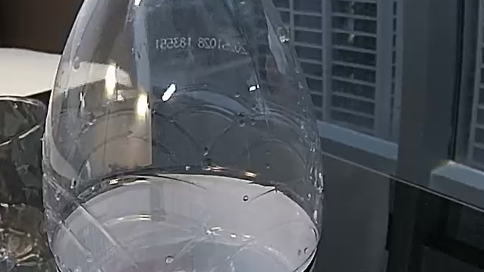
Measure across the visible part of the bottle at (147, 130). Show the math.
True size ≈ 5.6 cm
Endpoints: (46, 130), (316, 130)
Apparent size = 316 - 46 = 270 px
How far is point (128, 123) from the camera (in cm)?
10.4
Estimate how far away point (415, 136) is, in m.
1.174
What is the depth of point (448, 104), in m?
1.146
